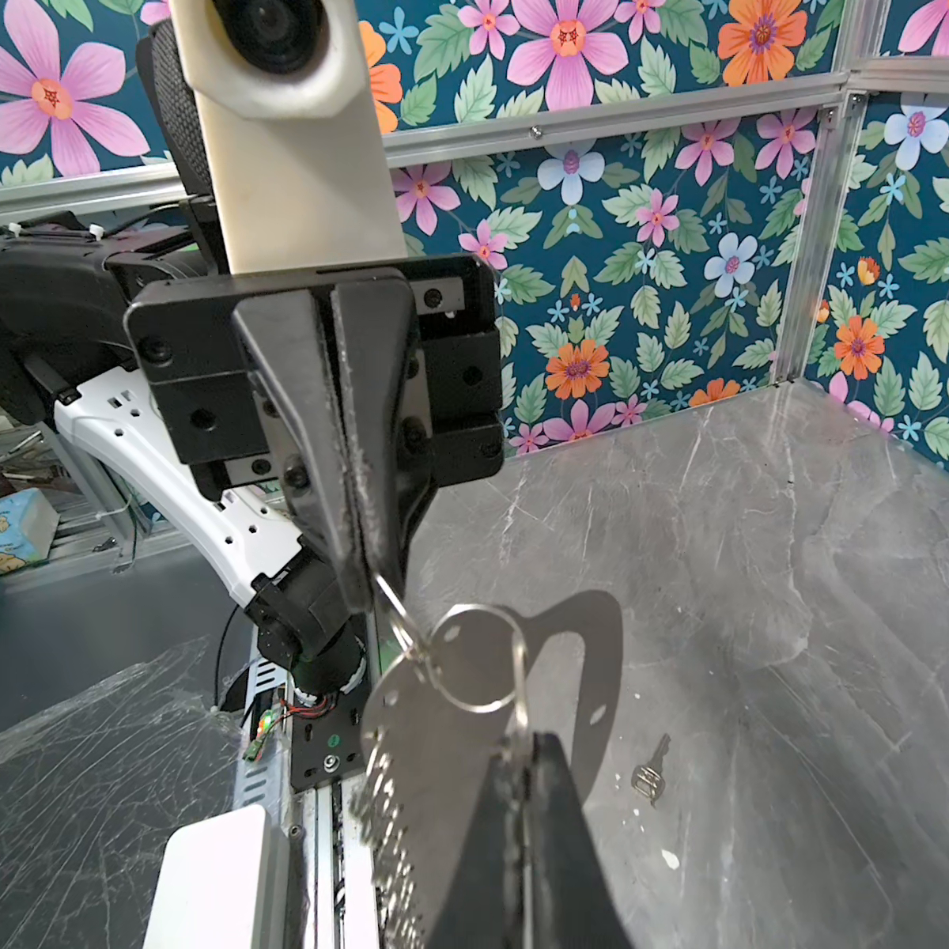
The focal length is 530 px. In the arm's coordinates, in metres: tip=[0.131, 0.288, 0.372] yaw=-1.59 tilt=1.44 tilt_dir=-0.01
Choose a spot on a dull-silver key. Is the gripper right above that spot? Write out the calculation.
Dull-silver key: at (650, 773)
Going straight down, the gripper lands at: (520, 762)
Offset right in the picture: about 0.074 m
Offset up in the picture: about 0.172 m (as if seen from straight overhead; perspective puts the point's pixel below the landing spot)
Picture right, in the arm's axes = (cos(yaw), sin(yaw)) = (cos(-1.59), sin(-1.59)) = (-0.019, -1.000)
Picture up, in the arm's axes = (-sin(yaw), cos(yaw)) = (1.000, -0.019)
Move = offset right * picture right + offset up * picture up = 0.074 * (-0.019, -1.000) + 0.172 * (1.000, -0.019) = (0.171, -0.077) m
Goal = tip + move = (0.131, 0.288) + (0.171, -0.077) = (0.302, 0.211) m
Distance to move = sqrt(0.171^2 + (-0.077)^2) = 0.188 m
Lined up (within 0.02 m)? 0.188 >= 0.02, so no
